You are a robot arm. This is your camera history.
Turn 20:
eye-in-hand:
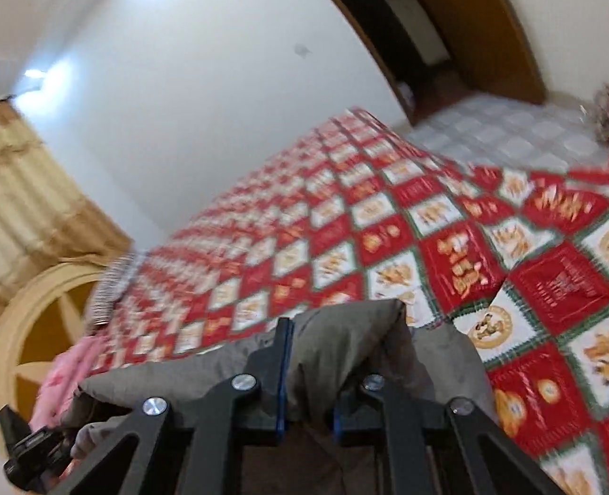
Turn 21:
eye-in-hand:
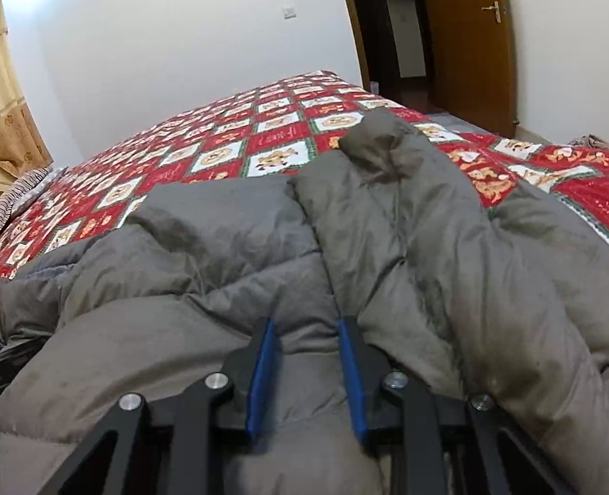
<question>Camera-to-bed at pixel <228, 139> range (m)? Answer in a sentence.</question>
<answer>The bed at pixel <228, 139> is at a depth of 0.46 metres.</answer>
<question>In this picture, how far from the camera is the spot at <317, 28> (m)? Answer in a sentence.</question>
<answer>The distance from the camera to the spot at <317, 28> is 1.58 metres.</answer>
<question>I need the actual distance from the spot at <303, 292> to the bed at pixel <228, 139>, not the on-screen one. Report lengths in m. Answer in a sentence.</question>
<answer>Measured point to point, the spot at <303, 292> and the bed at pixel <228, 139> are 0.42 metres apart.</answer>
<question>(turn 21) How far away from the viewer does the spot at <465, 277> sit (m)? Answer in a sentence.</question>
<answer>The spot at <465, 277> lies at roughly 0.09 metres from the camera.</answer>
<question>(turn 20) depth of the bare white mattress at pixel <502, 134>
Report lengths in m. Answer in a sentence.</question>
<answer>The depth of the bare white mattress at pixel <502, 134> is 1.35 metres.</answer>
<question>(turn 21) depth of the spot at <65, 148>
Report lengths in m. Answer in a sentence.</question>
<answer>The estimated depth of the spot at <65, 148> from the camera is 1.59 metres.</answer>
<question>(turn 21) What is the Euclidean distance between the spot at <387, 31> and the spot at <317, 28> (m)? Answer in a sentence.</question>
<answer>The Euclidean distance from the spot at <387, 31> to the spot at <317, 28> measures 1.64 metres.</answer>
